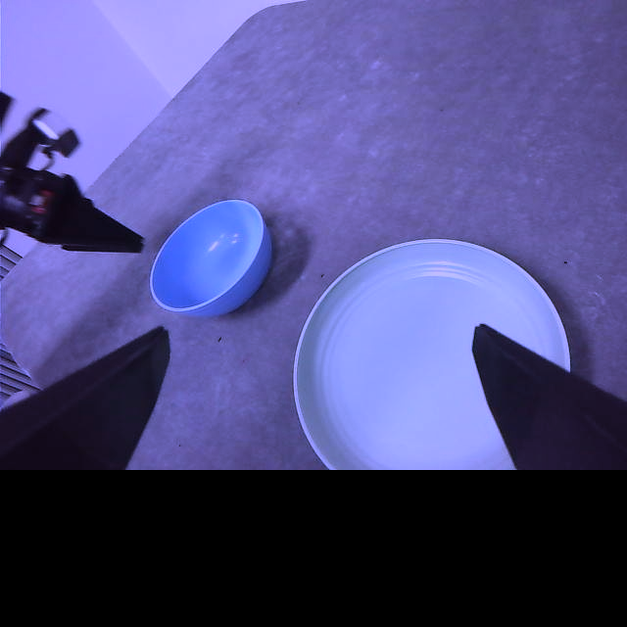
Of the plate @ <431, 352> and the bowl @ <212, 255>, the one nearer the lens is the plate.
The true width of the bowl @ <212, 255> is 12.9 centimetres.
